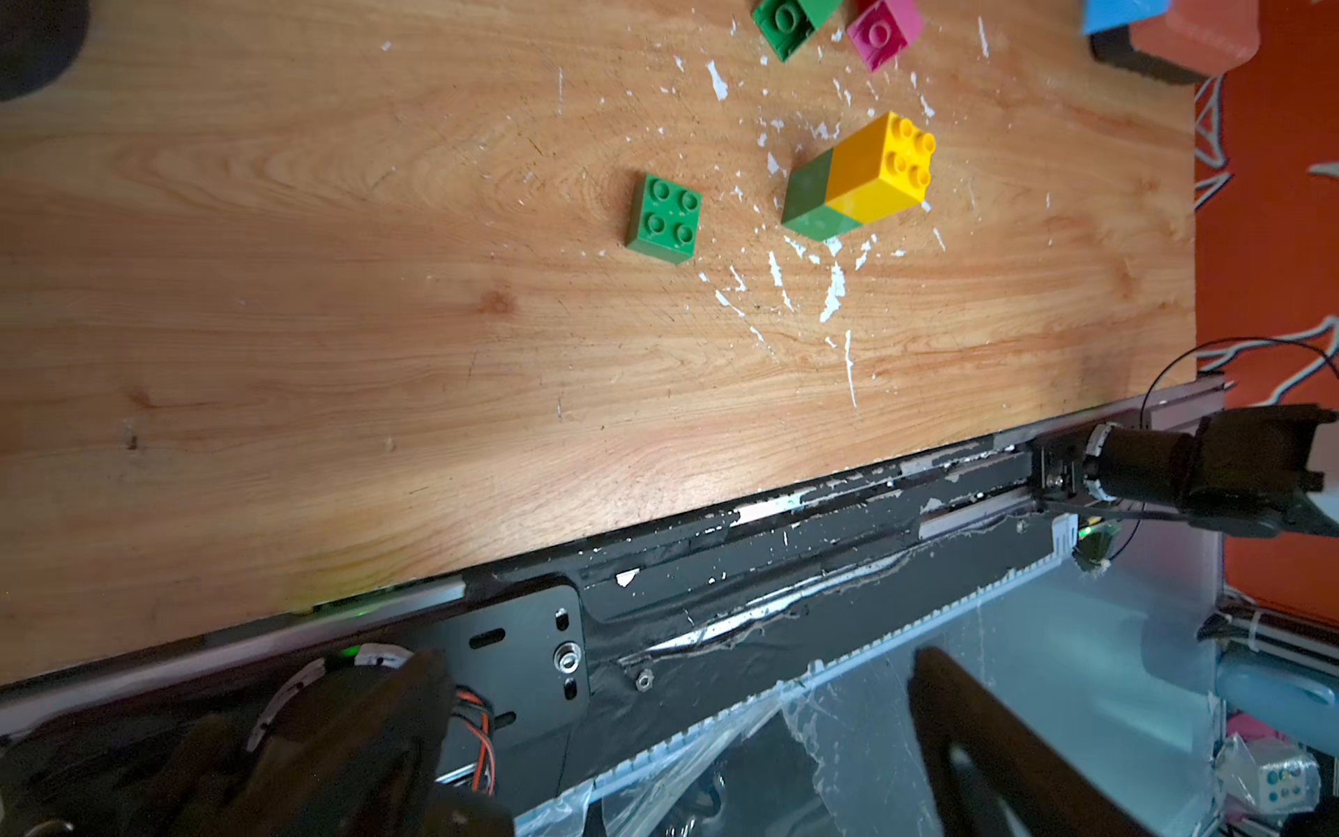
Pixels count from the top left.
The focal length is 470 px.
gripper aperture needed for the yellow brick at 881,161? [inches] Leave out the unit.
1.9
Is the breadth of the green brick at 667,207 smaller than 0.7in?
nope
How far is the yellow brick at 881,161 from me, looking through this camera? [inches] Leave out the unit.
8.8
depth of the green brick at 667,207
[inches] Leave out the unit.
9.3
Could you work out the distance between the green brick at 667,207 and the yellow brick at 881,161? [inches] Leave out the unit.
4.1
